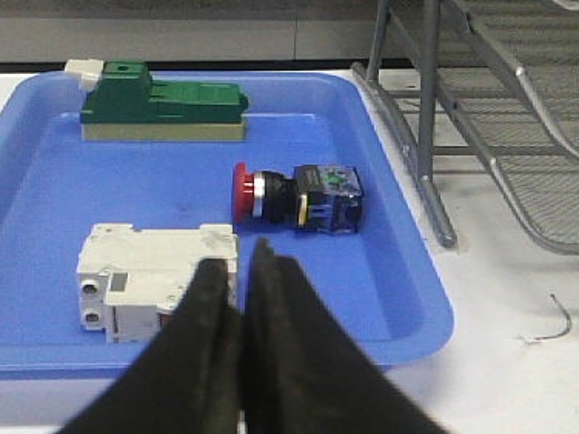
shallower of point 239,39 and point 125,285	point 125,285
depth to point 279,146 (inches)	21.7
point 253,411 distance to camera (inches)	4.0
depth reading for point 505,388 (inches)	14.3
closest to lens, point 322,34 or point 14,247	point 14,247
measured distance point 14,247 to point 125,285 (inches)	4.5
